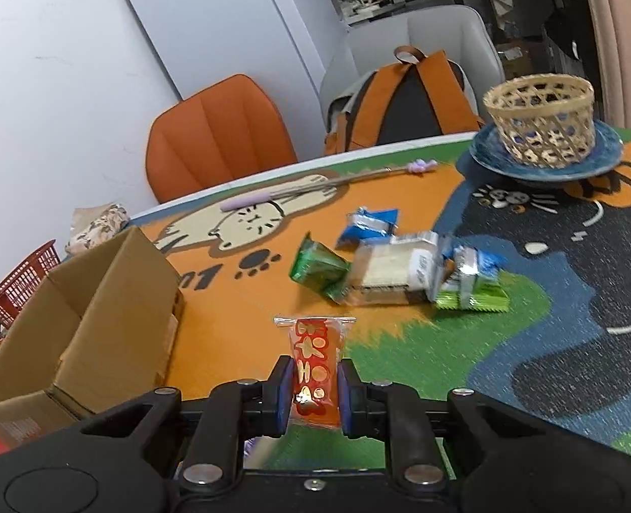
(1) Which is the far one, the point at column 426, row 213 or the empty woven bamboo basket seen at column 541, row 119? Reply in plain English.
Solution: Seen from the camera, of the point at column 426, row 213 and the empty woven bamboo basket seen at column 541, row 119 the further one is the point at column 426, row 213.
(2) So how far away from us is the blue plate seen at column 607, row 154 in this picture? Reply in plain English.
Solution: Along the camera's viewing axis, the blue plate seen at column 607, row 154 is 25.6 cm out.
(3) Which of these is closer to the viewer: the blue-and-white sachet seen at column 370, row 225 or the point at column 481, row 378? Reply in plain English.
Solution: For the blue-and-white sachet seen at column 370, row 225 versus the point at column 481, row 378, closer to the camera is the point at column 481, row 378.
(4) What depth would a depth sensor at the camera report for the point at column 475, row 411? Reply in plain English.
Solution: The distance from the camera to the point at column 475, row 411 is 7.7 cm.
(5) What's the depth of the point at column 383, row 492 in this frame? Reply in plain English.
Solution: The point at column 383, row 492 has a depth from the camera of 5.1 cm.
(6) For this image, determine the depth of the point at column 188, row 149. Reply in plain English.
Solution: The point at column 188, row 149 has a depth from the camera of 114.2 cm.
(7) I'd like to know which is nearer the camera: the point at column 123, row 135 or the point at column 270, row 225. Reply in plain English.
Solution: Weighing the point at column 123, row 135 against the point at column 270, row 225 for camera distance, the nearer is the point at column 270, row 225.
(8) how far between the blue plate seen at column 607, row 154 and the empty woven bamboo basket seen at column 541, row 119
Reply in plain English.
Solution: Measured in 3D, the distance from the blue plate seen at column 607, row 154 to the empty woven bamboo basket seen at column 541, row 119 is 7.8 cm.
